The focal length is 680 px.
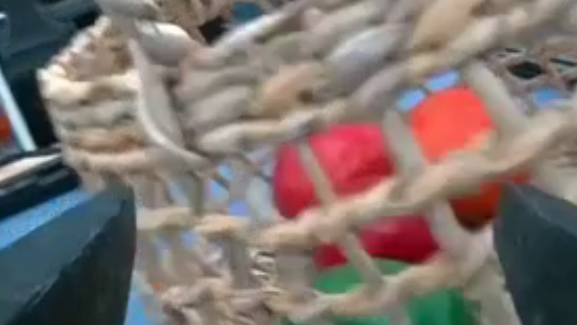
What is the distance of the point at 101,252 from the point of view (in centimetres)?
8.7

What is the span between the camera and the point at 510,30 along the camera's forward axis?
0.469 feet

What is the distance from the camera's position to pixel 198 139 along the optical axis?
0.172m

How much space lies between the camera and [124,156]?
0.187 meters

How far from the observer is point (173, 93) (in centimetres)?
16.9

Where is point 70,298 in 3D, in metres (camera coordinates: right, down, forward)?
(-0.025, 0.015, 0.078)

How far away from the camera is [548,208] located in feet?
0.316

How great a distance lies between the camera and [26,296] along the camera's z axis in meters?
0.068

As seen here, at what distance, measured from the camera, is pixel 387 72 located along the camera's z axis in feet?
0.501

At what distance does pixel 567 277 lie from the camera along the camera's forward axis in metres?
0.089
